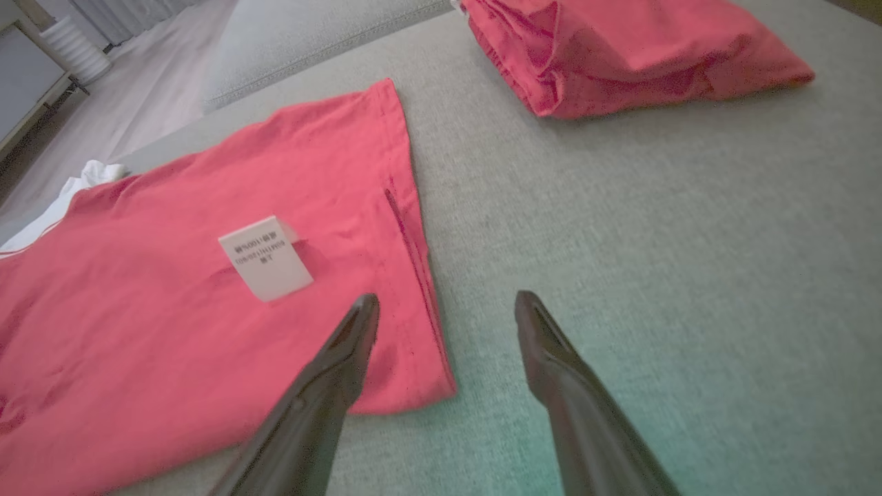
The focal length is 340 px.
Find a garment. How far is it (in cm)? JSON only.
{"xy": [172, 275], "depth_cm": 19.3}
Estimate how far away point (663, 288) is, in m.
0.133
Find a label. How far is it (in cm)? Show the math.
Location: (265, 257)
Edge pixels: (251, 224), (282, 296)
Size in the image = sqrt((282 - 251)**2 + (296 - 224)**2) = 78 px
True size ~ 3.7 cm
Depth = focal length * true size / size in the image = 340 * 3.7 / 78 = 16.1 cm
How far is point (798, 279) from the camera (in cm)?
12.1
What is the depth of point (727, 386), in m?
0.112
